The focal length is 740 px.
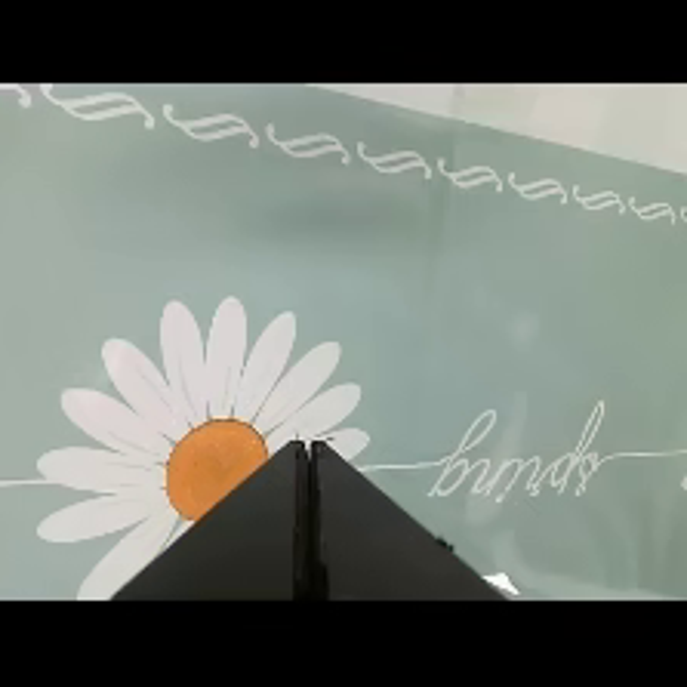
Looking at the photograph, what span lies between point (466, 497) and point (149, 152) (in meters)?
0.186

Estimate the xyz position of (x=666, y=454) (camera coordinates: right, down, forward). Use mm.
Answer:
(160, 55, 370)

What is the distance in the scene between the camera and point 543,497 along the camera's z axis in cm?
33.3

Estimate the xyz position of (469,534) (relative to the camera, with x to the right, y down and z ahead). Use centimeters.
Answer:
(5.4, 8.1, 31.5)

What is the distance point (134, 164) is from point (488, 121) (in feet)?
0.449

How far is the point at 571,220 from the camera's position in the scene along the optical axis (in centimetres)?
31.3

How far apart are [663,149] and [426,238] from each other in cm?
13.2

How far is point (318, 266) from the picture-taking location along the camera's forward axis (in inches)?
10.18

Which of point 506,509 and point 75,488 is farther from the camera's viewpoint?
point 506,509

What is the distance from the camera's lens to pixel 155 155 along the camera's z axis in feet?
0.739

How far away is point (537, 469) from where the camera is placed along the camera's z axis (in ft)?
1.077

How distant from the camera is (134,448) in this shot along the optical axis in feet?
0.773

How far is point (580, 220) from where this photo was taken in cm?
31.6

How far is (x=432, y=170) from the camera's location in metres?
0.276

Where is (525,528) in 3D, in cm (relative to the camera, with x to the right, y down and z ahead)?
(8.1, 8.2, 33.1)

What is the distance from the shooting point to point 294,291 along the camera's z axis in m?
0.255

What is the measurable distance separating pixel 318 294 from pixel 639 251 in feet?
0.531

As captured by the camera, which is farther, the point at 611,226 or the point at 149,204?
the point at 611,226

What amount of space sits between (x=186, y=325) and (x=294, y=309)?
0.127ft

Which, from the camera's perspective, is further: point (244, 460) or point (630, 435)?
point (630, 435)
